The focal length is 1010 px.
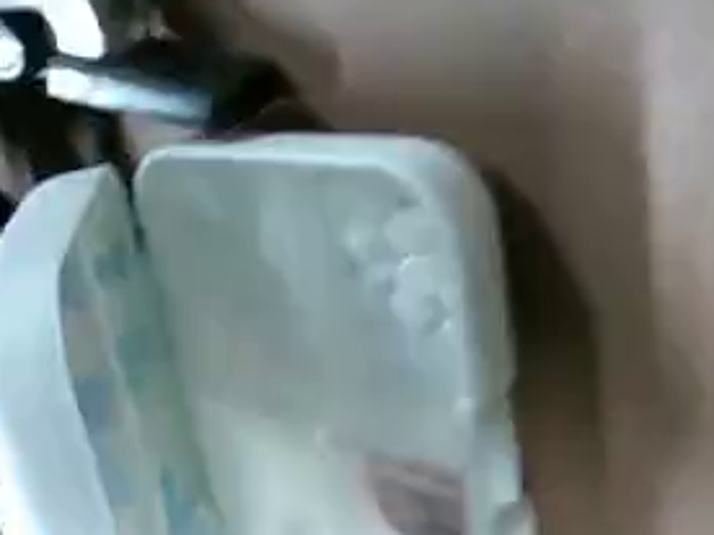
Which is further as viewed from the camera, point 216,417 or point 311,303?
point 216,417

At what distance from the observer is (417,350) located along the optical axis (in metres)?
0.170

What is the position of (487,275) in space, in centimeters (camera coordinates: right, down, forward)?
(2.0, 0.1, 15.6)

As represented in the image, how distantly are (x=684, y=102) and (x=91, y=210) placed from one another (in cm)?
10.6

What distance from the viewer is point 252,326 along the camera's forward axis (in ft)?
0.643

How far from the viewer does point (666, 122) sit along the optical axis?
140 mm

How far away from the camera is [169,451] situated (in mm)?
204

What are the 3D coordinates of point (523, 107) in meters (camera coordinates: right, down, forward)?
(0.025, -0.024, 0.153)

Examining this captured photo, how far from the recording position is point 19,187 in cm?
25.8

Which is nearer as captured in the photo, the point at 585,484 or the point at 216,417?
the point at 585,484

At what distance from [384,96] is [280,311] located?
0.150ft

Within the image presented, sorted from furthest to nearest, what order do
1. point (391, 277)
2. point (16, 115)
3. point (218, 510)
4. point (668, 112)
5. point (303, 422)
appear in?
point (16, 115), point (218, 510), point (303, 422), point (391, 277), point (668, 112)

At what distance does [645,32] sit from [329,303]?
0.072 metres

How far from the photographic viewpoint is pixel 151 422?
19.7 centimetres

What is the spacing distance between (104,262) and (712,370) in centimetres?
10.7

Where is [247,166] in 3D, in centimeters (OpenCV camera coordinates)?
(-1.9, -1.7, 17.1)

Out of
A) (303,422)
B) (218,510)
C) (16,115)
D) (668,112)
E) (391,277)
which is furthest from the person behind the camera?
(16,115)

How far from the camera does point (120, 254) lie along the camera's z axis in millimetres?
192

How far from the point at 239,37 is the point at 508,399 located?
82 millimetres

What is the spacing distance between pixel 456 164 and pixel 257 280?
0.052 meters

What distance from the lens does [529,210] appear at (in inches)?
6.29

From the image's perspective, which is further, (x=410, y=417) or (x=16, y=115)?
(x=16, y=115)

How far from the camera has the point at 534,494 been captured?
0.183m
